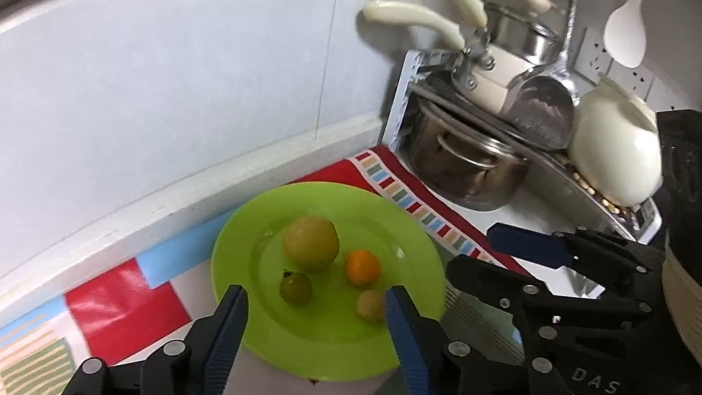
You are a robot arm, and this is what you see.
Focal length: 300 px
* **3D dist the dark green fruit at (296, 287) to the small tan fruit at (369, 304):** 2.5 inches.
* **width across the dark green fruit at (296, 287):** 1.1 inches.
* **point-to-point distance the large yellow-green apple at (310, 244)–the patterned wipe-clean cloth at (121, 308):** 7.2 inches.
